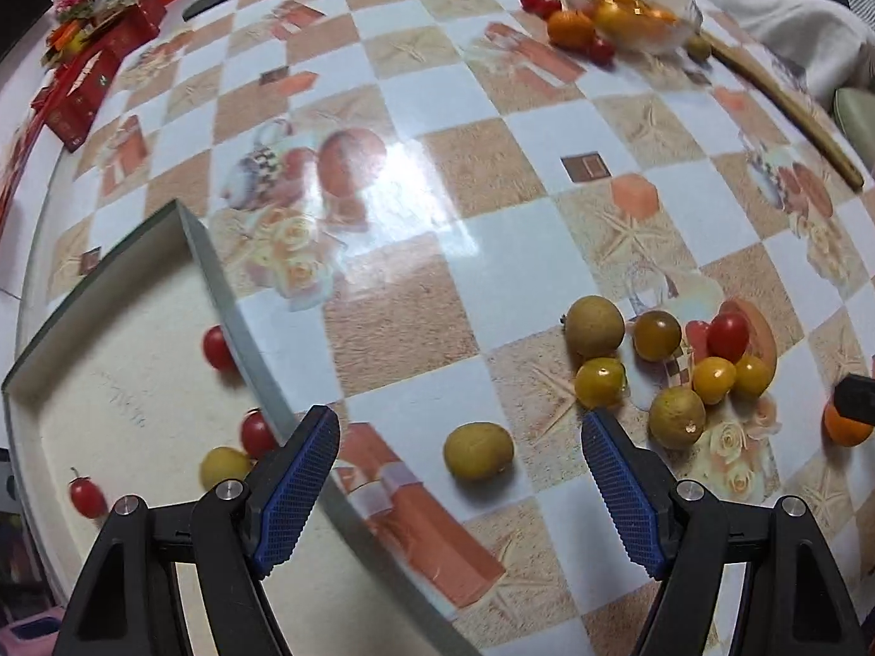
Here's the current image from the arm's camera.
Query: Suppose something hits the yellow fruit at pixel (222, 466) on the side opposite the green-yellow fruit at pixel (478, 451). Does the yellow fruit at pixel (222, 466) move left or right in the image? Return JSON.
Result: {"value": "right"}
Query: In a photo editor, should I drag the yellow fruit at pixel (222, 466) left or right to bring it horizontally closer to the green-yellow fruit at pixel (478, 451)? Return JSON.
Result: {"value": "right"}
